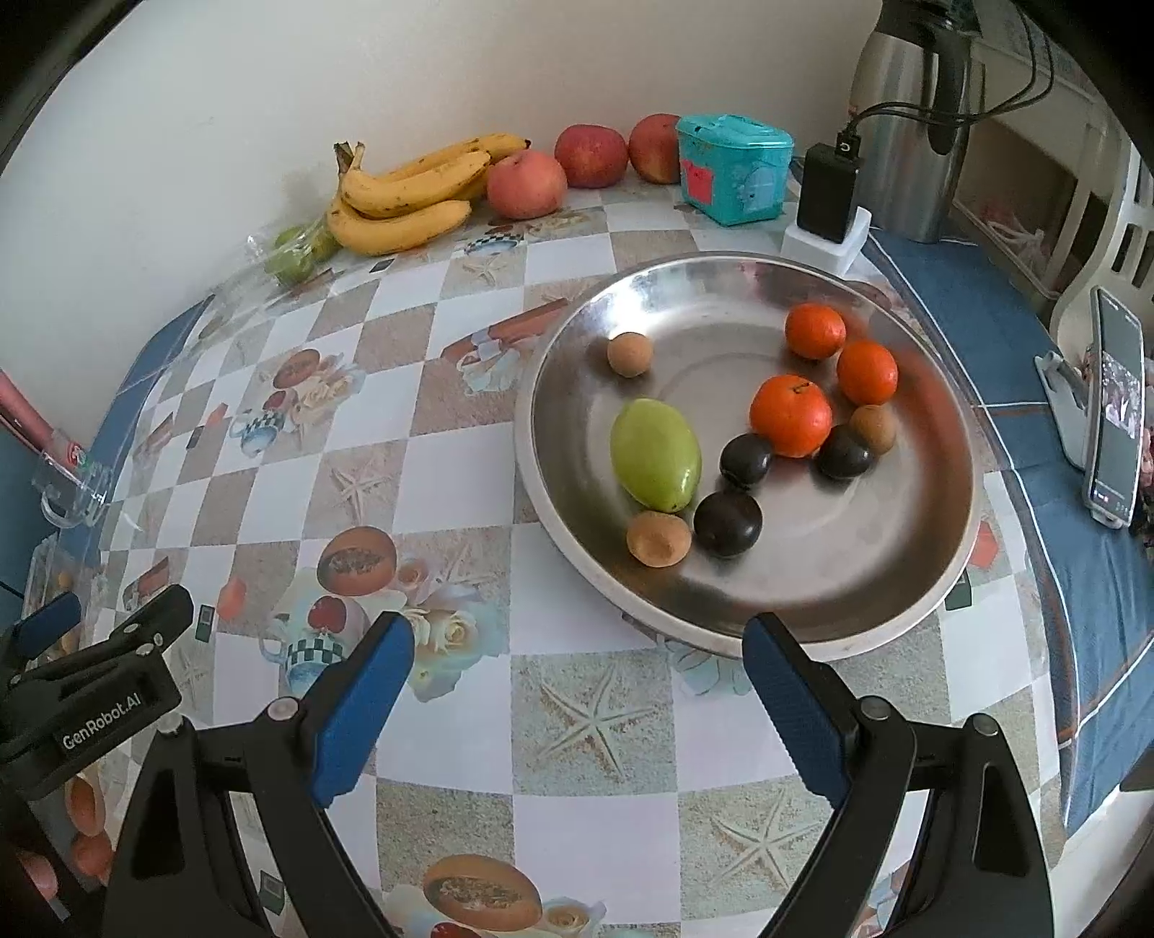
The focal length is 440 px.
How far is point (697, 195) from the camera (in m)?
0.306
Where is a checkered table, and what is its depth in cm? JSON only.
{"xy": [592, 809], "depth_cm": 14.5}
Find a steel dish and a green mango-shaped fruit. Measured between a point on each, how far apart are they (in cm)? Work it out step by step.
Steel dish: at (722, 289), depth ≈ 24.4 cm
Green mango-shaped fruit: at (655, 455), depth ≈ 17.6 cm
Offset across the image ≈ 12.7 cm
Depth offset = 24.4 - 17.6 = 6.8 cm
Distance = √(offset across the image² + depth offset²) = √(12.7² + 6.8²) = 14.4 cm
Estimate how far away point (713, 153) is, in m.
0.249
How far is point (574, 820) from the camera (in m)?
0.143
